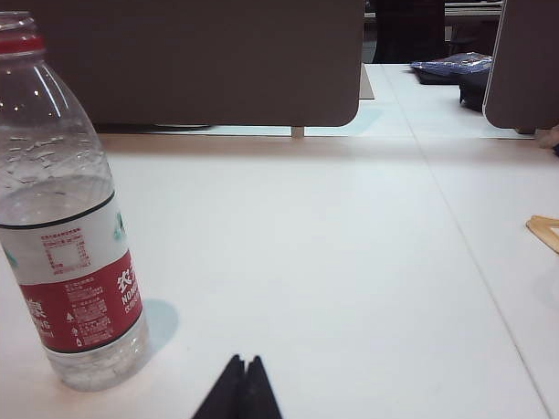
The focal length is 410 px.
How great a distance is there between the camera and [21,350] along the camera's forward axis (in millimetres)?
315

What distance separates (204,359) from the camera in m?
0.301

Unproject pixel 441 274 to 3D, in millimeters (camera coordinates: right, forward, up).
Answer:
(149, 379, -59)

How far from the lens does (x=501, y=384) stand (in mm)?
273

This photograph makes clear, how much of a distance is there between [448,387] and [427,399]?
0.062ft

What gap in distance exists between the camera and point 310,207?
0.500 m

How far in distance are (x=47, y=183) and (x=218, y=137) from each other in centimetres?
52.5

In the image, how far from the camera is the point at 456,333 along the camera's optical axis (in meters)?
0.314

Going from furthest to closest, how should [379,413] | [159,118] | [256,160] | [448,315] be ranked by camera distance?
[159,118]
[256,160]
[448,315]
[379,413]

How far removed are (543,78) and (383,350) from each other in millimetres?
554

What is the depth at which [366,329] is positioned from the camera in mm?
321

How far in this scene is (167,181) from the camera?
1.900ft

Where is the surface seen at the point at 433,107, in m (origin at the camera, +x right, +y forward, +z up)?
(0.327, 0.882, 0.218)

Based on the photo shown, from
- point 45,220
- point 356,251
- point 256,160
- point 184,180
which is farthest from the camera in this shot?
point 256,160

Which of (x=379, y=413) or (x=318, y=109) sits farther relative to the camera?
(x=318, y=109)

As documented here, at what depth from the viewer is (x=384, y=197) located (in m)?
0.516

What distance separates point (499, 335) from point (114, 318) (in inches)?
10.84

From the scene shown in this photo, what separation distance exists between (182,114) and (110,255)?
51.2 centimetres

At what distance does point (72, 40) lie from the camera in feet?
2.212

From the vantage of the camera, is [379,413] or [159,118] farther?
[159,118]

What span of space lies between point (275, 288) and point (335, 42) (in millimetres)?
426

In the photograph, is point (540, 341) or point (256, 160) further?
point (256, 160)

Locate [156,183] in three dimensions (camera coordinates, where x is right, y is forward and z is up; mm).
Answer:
(-168, 574, 36)
